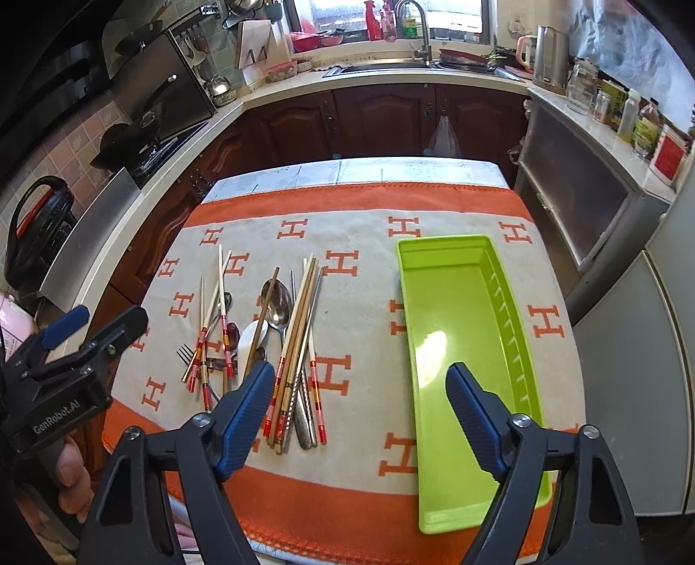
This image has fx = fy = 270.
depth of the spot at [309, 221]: 16 inches.
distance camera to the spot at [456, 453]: 8 inches.
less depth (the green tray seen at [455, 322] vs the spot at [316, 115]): The green tray seen at [455, 322].
